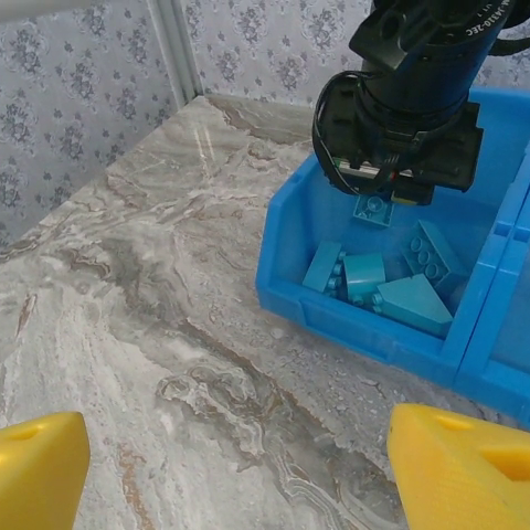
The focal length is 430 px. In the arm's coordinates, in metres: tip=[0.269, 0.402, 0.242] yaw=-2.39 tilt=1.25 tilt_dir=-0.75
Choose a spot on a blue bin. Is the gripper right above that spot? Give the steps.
Blue bin: at (310, 212)
Where the gripper would land: below the picture
Error right in the picture ≈ 0.037 m
Error up in the picture ≈ 0.242 m
Picture right, in the arm's axes = (cos(yaw), sin(yaw)) = (cos(-2.39), sin(-2.39)) = (-0.731, -0.683)
Picture up, in the arm's axes = (-sin(yaw), cos(yaw)) = (0.683, -0.731)
Move = error right × picture right + error up × picture up = 0.037 × (-0.731, -0.683) + 0.242 × (0.683, -0.731) = (0.138, -0.202) m
New position = tip + move = (0.269, 0.402) + (0.138, -0.202) = (0.407, 0.200) m
Length of the move = √(0.138² + (-0.202)²) = 0.245 m
Lined up (within 0.02 m)? 0.245 ≥ 0.02, so no
